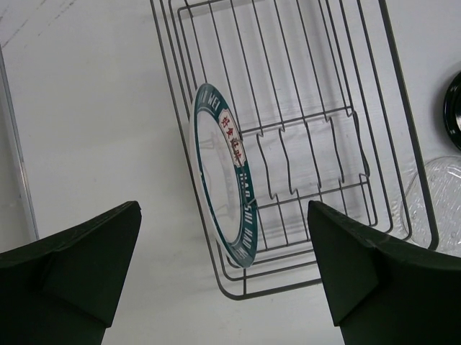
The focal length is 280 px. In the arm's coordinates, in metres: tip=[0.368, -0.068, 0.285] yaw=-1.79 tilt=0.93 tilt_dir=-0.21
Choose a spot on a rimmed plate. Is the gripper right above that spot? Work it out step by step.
Rimmed plate: pixel (227, 187)
Spot straight below the gripper: (231, 195)
Offset right in the image ≈ -0.006 m
Offset up in the image ≈ 0.012 m
Image right, in the arm's axes = (cos(yaw), sin(yaw)) = (cos(-1.79), sin(-1.79)) = (-0.217, -0.976)
Image up, in the arm's axes = (-sin(yaw), cos(yaw)) = (0.976, -0.217)
Move = offset right × image right + offset up × image up = -0.006 × (-0.217, -0.976) + 0.012 × (0.976, -0.217) = (0.013, 0.003) m
Goal = tip + move = (0.368, -0.068) + (0.013, 0.003) = (0.381, -0.065) m
Length of the move = √(0.013² + 0.003²) = 0.013 m
Lined up (within 0.02 m)? 0.013 < 0.02, so yes
